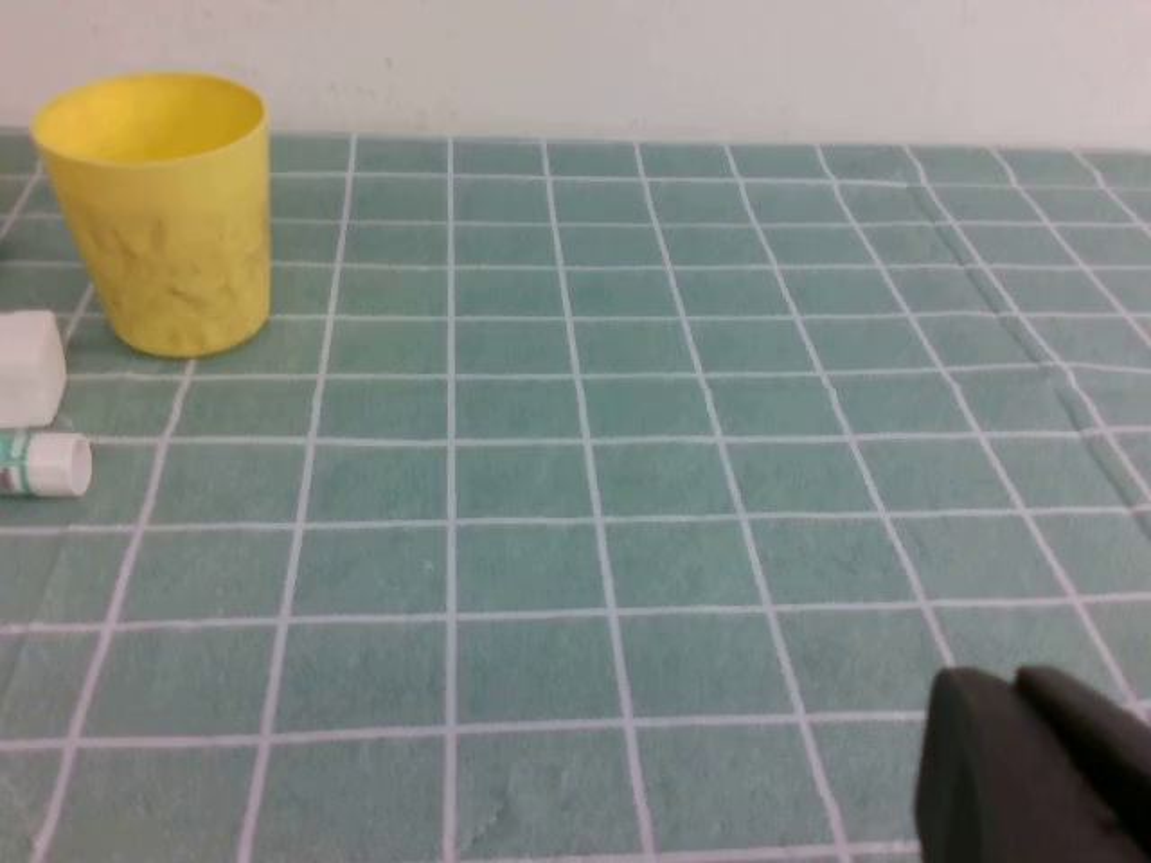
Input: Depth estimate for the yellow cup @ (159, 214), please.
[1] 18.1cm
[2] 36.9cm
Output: 2
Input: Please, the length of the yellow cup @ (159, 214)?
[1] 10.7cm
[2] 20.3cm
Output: 1
